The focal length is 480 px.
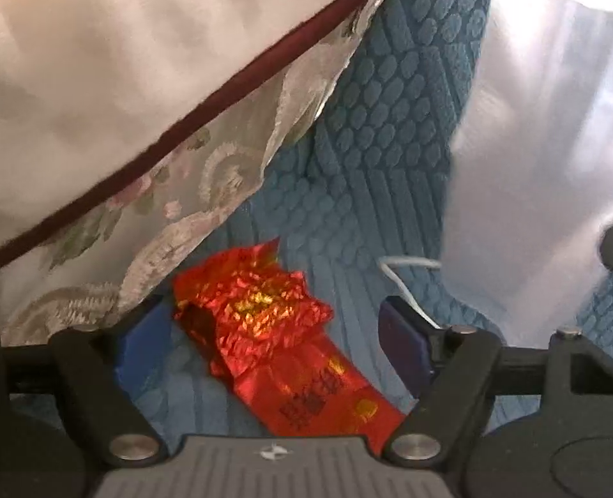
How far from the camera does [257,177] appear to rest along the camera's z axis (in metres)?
0.169

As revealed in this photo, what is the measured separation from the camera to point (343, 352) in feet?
0.641

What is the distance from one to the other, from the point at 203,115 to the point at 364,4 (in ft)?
0.311

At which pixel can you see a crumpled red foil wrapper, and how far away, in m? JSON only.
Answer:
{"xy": [276, 329], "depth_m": 0.172}

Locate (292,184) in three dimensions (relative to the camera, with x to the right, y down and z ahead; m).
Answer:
(-0.007, -0.032, 0.237)

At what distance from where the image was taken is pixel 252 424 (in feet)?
0.522

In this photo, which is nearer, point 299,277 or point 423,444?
point 423,444

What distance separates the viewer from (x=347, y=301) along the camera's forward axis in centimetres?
21.0

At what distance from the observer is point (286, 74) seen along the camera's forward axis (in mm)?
152

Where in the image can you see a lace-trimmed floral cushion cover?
(174, 201)

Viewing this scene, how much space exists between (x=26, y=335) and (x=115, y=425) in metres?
0.082

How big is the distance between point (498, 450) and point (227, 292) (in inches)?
4.88

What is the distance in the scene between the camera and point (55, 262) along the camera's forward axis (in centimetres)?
12.1

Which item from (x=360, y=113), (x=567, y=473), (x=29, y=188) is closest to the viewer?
(x=567, y=473)

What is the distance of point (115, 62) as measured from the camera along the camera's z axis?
0.267 feet

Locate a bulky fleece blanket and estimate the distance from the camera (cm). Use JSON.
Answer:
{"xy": [53, 16], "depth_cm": 6.4}

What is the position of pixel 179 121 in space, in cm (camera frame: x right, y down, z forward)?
(-3.1, -3.0, 11.0)

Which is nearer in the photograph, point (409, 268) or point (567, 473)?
point (567, 473)

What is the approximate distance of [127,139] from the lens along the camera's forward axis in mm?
96

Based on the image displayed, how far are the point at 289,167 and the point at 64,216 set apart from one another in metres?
0.159
